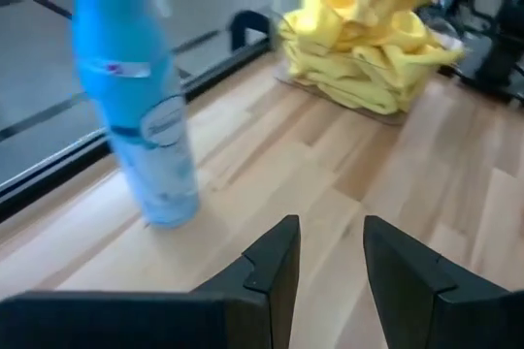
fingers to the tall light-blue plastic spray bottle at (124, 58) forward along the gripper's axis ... 9.7 cm
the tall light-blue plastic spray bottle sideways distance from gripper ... Left 11.7 cm
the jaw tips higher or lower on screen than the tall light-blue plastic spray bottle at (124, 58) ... Lower
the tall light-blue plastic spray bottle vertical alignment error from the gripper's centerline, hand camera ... Up 5.9 cm
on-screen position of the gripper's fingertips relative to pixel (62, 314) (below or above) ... Above
